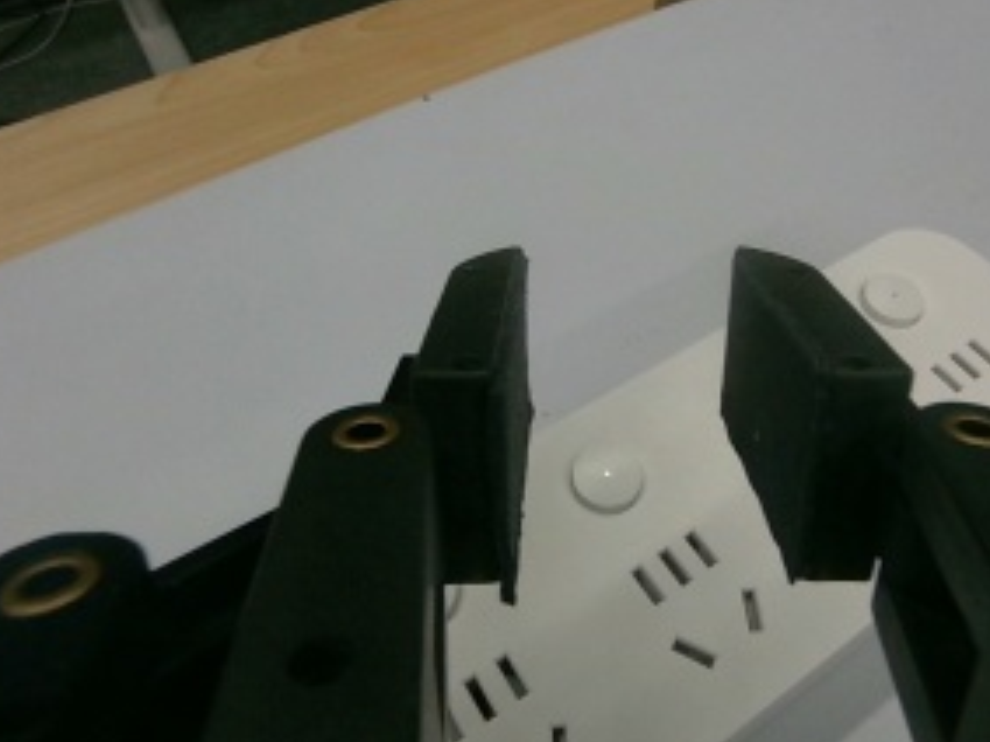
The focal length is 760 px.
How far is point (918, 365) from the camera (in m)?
0.173
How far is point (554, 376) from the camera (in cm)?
20.7
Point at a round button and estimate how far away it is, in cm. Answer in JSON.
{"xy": [606, 467], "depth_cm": 15.3}
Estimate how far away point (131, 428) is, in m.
0.195
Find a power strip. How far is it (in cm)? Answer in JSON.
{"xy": [662, 635], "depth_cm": 13.6}
